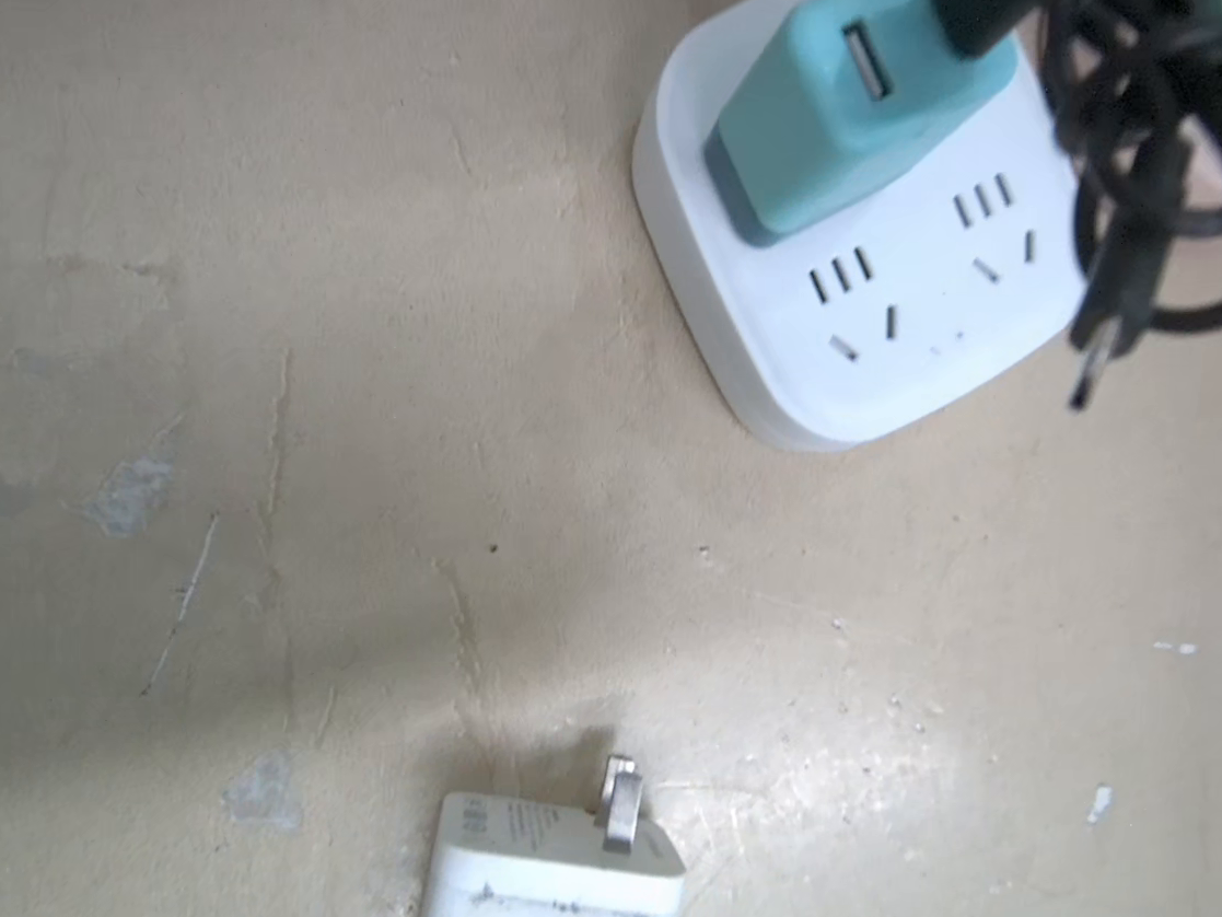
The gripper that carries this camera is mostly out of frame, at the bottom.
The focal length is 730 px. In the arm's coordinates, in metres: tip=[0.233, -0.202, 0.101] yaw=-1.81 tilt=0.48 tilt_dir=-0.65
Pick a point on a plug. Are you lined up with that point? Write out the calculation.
Plug: at (862, 86)
Going straight down, the gripper lands at: (552, 701)
Offset right in the image ≈ 0.045 m
Offset up in the image ≈ 0.112 m
Image right, in the arm's axes = (cos(yaw), sin(yaw)) = (cos(-1.81), sin(-1.81)) = (-0.237, -0.972)
Image up, in the arm's axes = (-sin(yaw), cos(yaw)) = (0.972, -0.237)
Move = offset right × image right + offset up × image up = 0.045 × (-0.237, -0.972) + 0.112 × (0.972, -0.237) = (0.098, -0.070) m
Goal = tip + move = (0.233, -0.202) + (0.098, -0.070) = (0.331, -0.272) m
Distance to move = √(0.098² + (-0.070)²) = 0.120 m
Lined up (within 0.02 m)? 0.120 ≥ 0.02, so no
